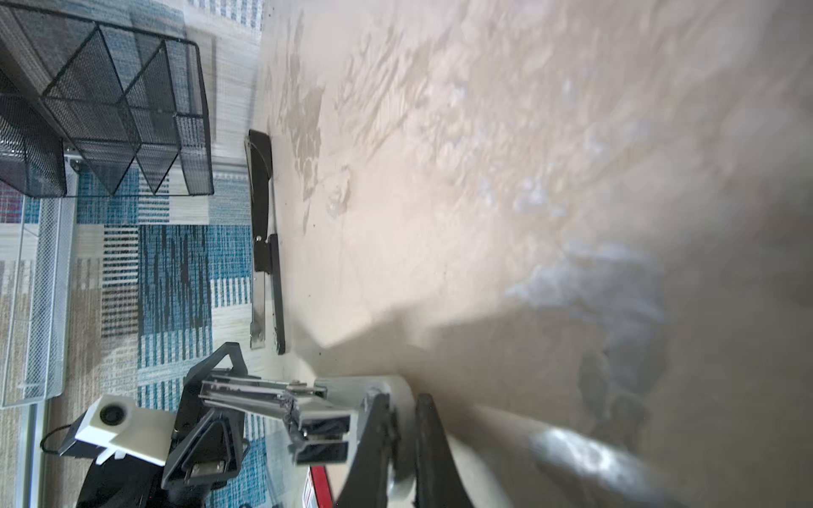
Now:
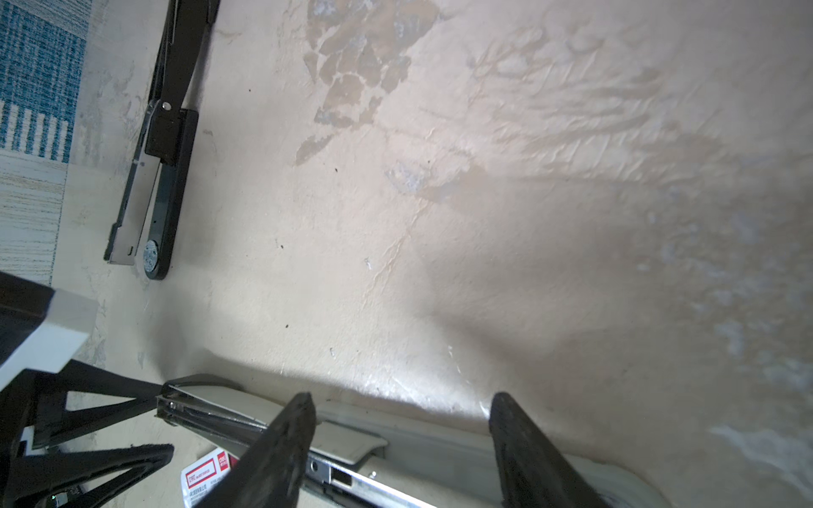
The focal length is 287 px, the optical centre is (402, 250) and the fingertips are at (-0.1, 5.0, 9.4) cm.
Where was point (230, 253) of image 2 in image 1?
[296, 317]
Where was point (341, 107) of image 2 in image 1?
[308, 183]
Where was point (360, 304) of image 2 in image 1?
[338, 313]
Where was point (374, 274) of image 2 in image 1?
[337, 286]
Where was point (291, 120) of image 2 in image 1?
[298, 208]
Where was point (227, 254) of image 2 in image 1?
[297, 318]
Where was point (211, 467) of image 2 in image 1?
[309, 486]
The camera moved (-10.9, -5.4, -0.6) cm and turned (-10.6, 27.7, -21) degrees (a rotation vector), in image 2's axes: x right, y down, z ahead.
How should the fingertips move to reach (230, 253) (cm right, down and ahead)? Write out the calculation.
In image 1: (296, 317)
Lens distortion: small
Without the rotation = (296, 317) rotated by (10.6, -27.7, 21) degrees = (74, 188)
Disparity in x = 74 - 230 = -156 px
Pixels from centre = 74 - 402 = -328 px
Depth = (focal length * move right - pixels from centre * move ahead) / disparity = (287 * (-10.9) - (-328) * (-0.6)) / (-156) = (-3128.3 - 196.8) / (-156) = -3325.1 / (-156) = 21.3 cm
Right of the camera = (x - centre x) * depth / focal length = (230 - 402) * 21.3 / 287 = -12.8 cm
Down from the camera = (y - centre y) * depth / focal length = (253 - 250) * 21.3 / 287 = 0.2 cm
Offset = (right, down, depth) - fingertips = (-12.8, 0.2, 21.3) - (-0.1, 5.0, 9.4) = (-12.7, -4.8, 11.9) cm
Is that point where the fingertips would close? no
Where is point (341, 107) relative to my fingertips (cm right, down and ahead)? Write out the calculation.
In image 1: (308, 183)
Lens distortion: small
Without the rotation = (308, 183) rotated by (10.6, -27.7, 21) degrees = (154, 13)
Disparity in x = 154 - 341 = -187 px
Pixels from centre = 154 - 402 = -248 px
Depth = (focal length * move right - pixels from centre * move ahead) / disparity = (287 * (-10.9) - (-248) * (-0.6)) / (-187) = (-3128.3 - 148.8) / (-187) = -3277.1 / (-187) = 17.5 cm
Right of the camera ~ -3.7 cm
Down from the camera ~ -8.2 cm
Offset = (right, down, depth) - fingertips = (-3.7, -8.2, 17.5) - (-0.1, 5.0, 9.4) = (-3.6, -13.2, 8.1) cm
Is that point where the fingertips would close? no
